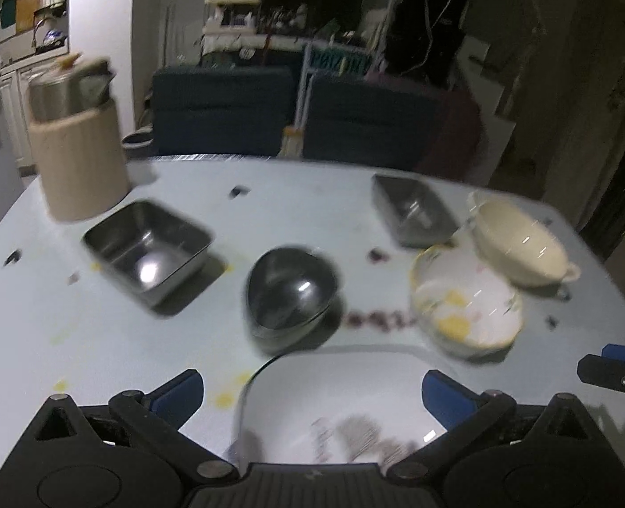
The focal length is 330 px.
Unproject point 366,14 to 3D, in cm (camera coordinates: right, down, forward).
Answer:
(34.8, -160.6, 176.4)

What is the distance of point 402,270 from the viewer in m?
0.417

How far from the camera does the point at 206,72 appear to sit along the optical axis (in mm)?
755

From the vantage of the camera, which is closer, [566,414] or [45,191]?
[566,414]

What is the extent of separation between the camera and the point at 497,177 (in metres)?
2.350

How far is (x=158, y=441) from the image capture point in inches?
2.52

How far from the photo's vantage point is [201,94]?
792mm

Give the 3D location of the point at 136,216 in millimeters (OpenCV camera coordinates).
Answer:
(-219, -53, 375)

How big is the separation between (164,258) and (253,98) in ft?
2.034

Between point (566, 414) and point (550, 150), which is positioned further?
point (550, 150)

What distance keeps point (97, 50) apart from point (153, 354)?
209.4cm

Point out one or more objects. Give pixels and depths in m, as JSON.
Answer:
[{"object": "yellow-rimmed flowered bowl", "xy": [465, 305], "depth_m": 0.384}, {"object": "round steel bowl", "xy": [291, 291], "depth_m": 0.351}, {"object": "beige canister", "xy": [78, 162], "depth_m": 0.352}, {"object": "square steel dish", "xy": [149, 246], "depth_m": 0.381}, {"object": "cream handled bowl", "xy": [518, 238], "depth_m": 0.495}]

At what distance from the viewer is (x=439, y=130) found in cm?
183.5

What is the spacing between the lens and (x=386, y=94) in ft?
2.775

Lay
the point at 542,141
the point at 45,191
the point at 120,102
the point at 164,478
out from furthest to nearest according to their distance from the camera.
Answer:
the point at 542,141
the point at 120,102
the point at 45,191
the point at 164,478

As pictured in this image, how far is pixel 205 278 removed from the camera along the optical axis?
0.356 meters

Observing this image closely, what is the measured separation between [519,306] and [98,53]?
227.1 centimetres

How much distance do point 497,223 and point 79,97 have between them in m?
0.643
